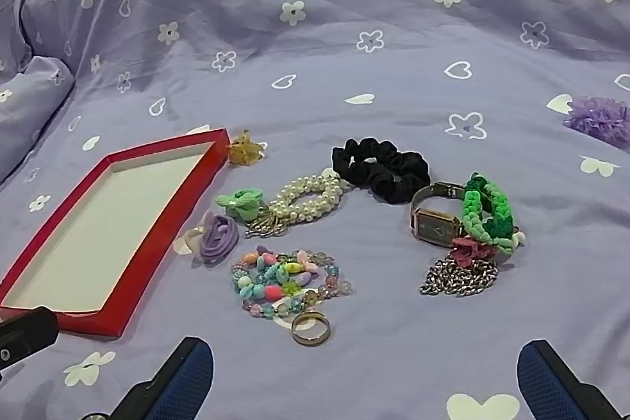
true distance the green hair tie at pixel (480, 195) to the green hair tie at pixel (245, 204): 192 millimetres
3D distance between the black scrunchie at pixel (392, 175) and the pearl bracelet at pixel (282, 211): 97 millimetres
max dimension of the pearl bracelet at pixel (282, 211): 86 millimetres
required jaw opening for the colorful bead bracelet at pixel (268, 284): 70 millimetres
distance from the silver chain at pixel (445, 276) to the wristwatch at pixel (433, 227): 41 millimetres
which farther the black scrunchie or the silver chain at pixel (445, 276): the black scrunchie
